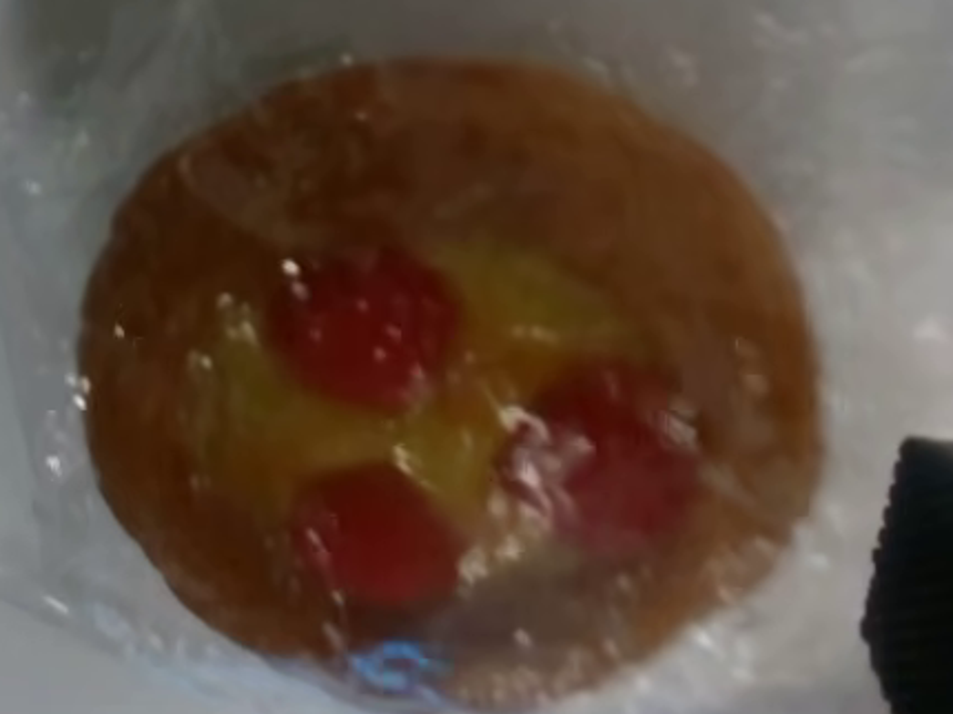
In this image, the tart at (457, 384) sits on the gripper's right.
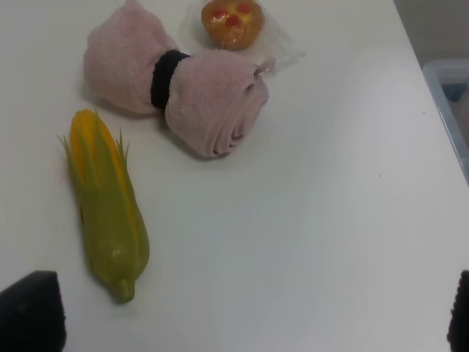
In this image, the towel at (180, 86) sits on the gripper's left.
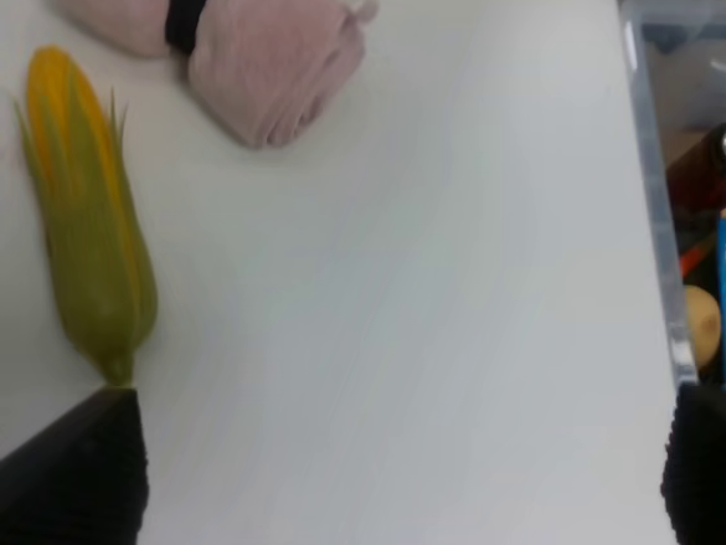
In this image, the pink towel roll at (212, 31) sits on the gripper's left.
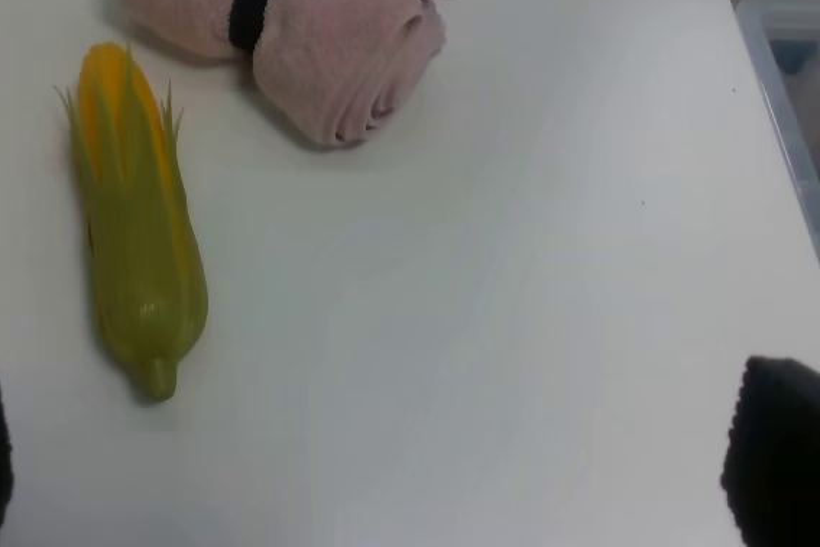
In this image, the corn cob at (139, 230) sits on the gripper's left.
